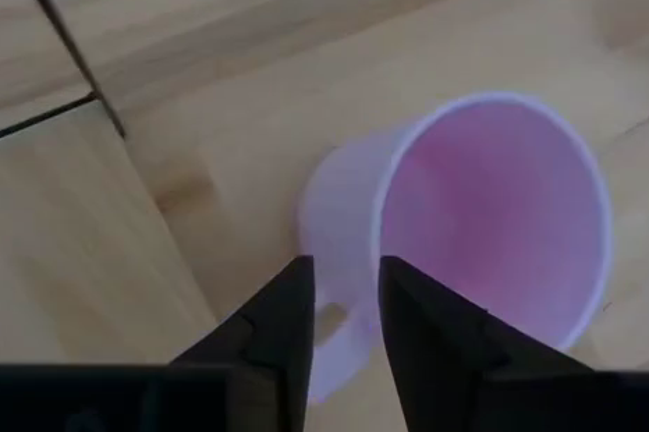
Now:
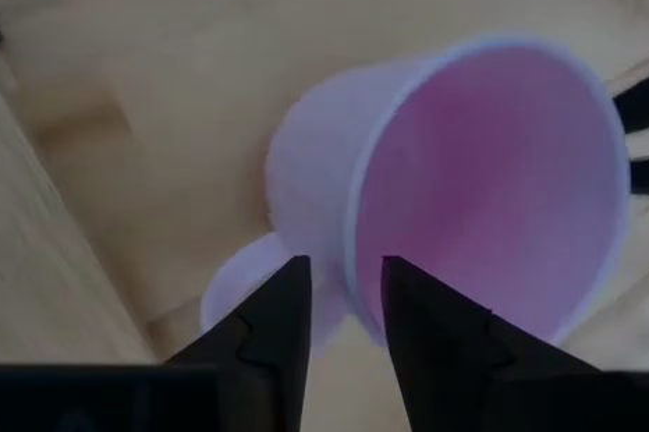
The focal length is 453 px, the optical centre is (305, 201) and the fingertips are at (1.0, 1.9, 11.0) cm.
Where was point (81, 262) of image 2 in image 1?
[189, 297]
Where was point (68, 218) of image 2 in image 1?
[182, 261]
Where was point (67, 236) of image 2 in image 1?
[180, 275]
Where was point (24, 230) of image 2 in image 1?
[149, 270]
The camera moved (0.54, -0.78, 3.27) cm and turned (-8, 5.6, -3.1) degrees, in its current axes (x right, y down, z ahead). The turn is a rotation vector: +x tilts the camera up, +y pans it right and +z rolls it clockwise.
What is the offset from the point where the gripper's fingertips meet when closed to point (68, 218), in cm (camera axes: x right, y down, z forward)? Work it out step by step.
Match in image 1: (182, 261)
Lens distortion: small
Corrected for the turn = (182, 261) rotated by (8, -5.6, 3.1) degrees = (133, 190)
Shift in x = 133 - 68 = 65 px
Pixels from centre = 133 - 305 = -172 px
Depth = (focal length · move right - pixels from centre · move ahead) / shift = (453 · 0.54 - (-172) · 3.27) / 65 = (244.62 - (-562.44)) / 65 = 807.06 / 65 = 12.4 cm
Right of the camera = (x - centre x) · depth / focal length = (68 - 305) · 12.4 / 453 = -6.5 cm
Down from the camera = (y - centre y) · depth / focal length = (218 - 201) · 12.4 / 453 = 0.5 cm
From the fingertips = (right, down, depth) - fingertips = (-6.5, 0.5, 12.4) - (1.0, 1.9, 11.0) = (-7.5, -1.4, 1.4) cm
Between the fingers? no
